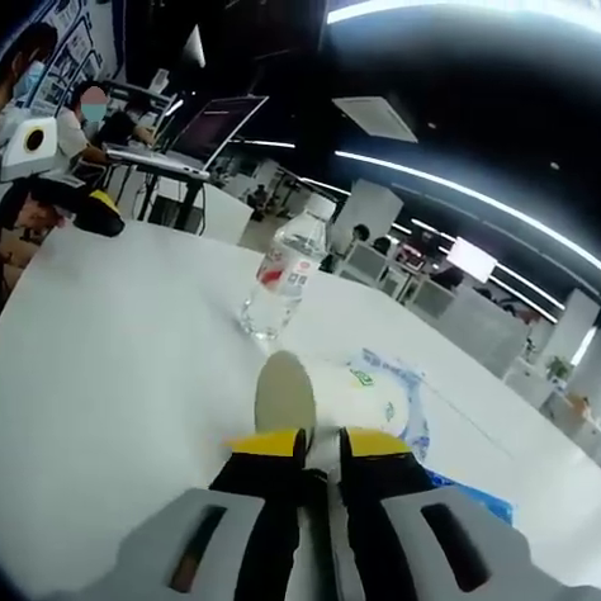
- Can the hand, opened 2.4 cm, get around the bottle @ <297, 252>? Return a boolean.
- False
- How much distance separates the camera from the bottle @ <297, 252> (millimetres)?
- About 276 mm.
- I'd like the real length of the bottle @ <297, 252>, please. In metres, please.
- It measures roughly 0.179 m.
